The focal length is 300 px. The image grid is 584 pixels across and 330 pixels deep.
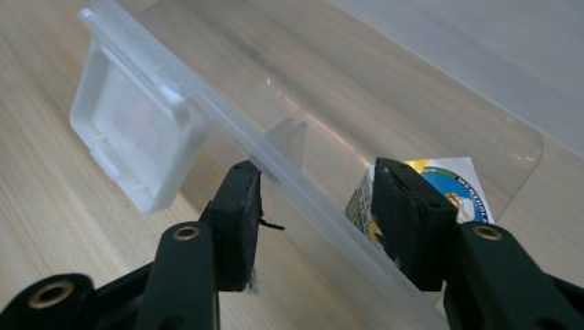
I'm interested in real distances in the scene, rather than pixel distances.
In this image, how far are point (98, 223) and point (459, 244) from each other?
192 millimetres

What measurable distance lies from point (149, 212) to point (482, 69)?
0.825ft

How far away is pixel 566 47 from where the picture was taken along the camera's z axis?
0.789 ft

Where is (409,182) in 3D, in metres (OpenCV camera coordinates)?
(0.033, 0.005, 0.082)

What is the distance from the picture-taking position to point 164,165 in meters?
0.12

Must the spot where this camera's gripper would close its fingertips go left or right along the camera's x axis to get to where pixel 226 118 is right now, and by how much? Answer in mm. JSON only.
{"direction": "left", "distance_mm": 28}

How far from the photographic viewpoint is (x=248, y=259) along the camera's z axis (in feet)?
0.26

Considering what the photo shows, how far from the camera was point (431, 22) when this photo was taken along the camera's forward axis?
0.25 metres

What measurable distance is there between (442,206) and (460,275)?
16 mm

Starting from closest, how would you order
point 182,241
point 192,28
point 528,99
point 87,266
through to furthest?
point 182,241, point 87,266, point 528,99, point 192,28

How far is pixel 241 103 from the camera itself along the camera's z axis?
21.6cm

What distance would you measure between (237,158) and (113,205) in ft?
0.27

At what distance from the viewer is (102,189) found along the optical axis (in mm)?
189

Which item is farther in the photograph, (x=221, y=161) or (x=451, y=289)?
(x=221, y=161)

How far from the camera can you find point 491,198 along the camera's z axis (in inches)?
7.33

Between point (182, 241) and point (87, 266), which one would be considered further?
point (87, 266)

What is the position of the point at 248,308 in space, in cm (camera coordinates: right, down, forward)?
(-2.3, 7.7, 15.9)

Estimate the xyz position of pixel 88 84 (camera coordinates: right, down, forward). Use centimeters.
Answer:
(-9.1, -3.6, 13.4)

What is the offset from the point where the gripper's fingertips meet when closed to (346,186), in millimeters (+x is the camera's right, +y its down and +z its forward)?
(26, 7, 77)

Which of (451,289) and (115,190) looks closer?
(451,289)

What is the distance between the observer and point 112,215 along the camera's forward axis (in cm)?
18.2

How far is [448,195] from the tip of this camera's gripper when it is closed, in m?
0.05

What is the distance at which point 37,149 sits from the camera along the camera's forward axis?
0.659 ft

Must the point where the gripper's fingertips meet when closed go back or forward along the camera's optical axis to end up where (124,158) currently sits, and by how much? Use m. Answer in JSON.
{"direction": "forward", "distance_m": 0.023}

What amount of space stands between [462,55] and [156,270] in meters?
0.26

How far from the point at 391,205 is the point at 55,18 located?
12.40 inches

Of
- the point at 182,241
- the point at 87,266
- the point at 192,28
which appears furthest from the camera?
the point at 192,28
